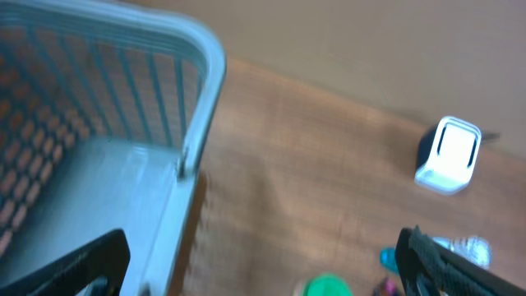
is the blue basket located at <113, 67> closer to the camera than the white barcode scanner or farther? select one please
a: closer
b: farther
-> a
To reach the white barcode scanner, does the blue basket located at <113, 67> need to go left or right, judging by the image?
a: left
b: right
-> b
Which direction in the image, down or up, should the white barcode scanner be moved toward the blue basket located at <113, 67>?
a: up
b: down
-> a
